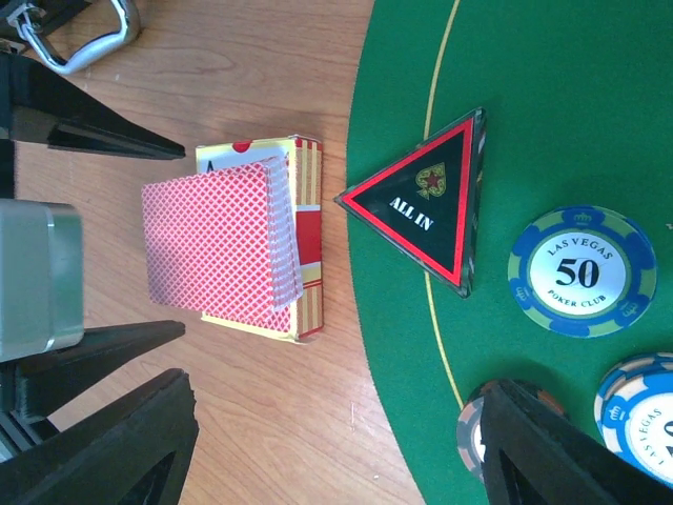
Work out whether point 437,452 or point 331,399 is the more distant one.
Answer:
Point 331,399.
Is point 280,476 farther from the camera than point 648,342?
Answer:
Yes.
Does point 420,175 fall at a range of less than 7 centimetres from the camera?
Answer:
No.
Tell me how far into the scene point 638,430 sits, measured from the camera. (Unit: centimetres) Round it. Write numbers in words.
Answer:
Twelve centimetres.
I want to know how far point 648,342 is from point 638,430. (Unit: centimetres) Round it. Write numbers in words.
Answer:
Three centimetres.
